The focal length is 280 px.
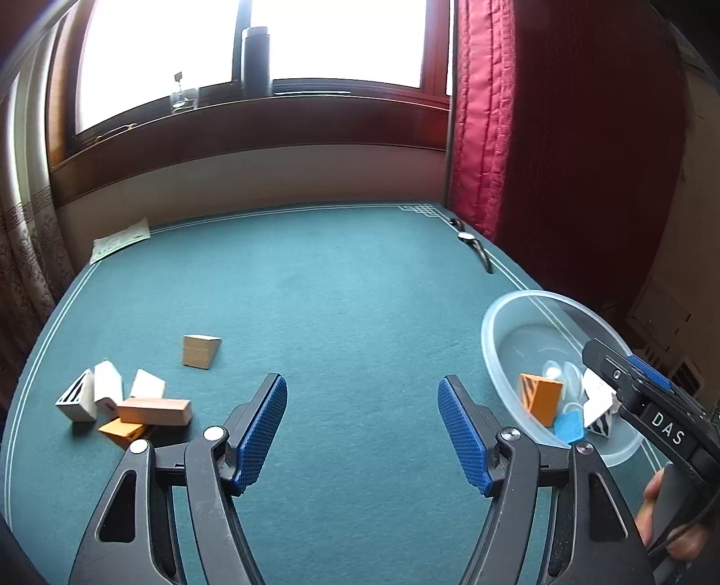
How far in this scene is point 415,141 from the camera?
1.839 feet

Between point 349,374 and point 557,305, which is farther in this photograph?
point 557,305

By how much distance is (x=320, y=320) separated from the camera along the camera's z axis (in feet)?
0.921

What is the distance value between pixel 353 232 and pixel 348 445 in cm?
34.1

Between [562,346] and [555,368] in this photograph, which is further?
[562,346]

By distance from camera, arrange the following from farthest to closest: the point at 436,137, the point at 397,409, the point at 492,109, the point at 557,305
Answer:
the point at 436,137
the point at 492,109
the point at 557,305
the point at 397,409

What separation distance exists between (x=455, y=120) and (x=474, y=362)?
505 millimetres

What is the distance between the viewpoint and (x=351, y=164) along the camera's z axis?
557mm

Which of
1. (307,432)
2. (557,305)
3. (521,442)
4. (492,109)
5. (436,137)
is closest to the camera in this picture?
(521,442)

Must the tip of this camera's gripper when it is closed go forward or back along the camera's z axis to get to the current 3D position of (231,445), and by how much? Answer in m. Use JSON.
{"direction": "back", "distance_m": 0.065}

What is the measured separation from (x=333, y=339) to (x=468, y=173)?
0.444m

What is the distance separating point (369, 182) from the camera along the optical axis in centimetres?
58.9

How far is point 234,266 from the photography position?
34.8 centimetres

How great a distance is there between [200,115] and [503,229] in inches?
25.30

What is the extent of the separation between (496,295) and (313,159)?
1.485 feet

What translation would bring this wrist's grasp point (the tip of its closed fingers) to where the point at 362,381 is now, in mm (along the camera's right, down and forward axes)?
(3, 30, 95)

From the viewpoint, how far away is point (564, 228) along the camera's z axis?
18.83 inches

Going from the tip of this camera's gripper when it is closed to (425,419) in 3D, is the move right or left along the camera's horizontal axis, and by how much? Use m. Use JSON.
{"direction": "right", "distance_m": 0.051}

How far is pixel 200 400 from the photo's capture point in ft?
0.632

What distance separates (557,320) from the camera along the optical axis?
0.302 m

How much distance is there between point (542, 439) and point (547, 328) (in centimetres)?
19.0

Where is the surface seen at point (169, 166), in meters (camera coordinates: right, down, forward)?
(-0.409, -0.295, 0.433)

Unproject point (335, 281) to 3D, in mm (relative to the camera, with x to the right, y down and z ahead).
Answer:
(-29, -27, 335)

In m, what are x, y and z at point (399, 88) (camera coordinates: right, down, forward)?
(0.110, -0.597, 0.588)

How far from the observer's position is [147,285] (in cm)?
30.3

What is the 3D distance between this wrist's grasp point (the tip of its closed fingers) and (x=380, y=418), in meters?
0.088

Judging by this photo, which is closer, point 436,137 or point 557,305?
point 557,305
